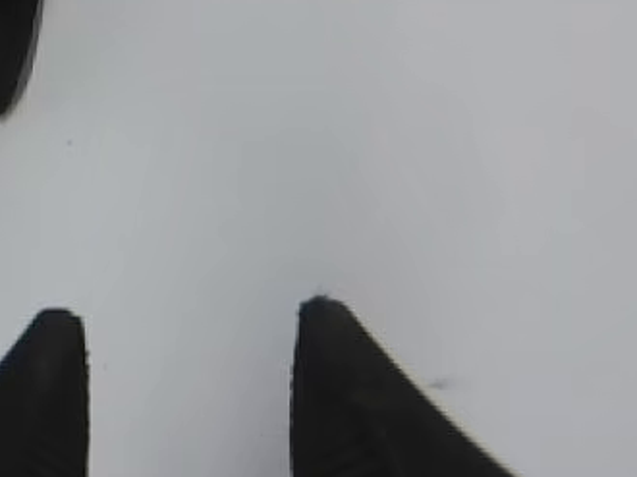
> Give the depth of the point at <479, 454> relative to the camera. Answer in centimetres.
8.9 centimetres.
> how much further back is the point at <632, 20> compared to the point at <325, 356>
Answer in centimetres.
39.7 centimetres.
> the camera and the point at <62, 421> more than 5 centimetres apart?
Yep.
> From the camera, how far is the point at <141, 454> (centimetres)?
37.4 centimetres.
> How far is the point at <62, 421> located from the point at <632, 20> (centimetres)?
46.2 centimetres.
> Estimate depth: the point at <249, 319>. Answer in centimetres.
40.4 centimetres.
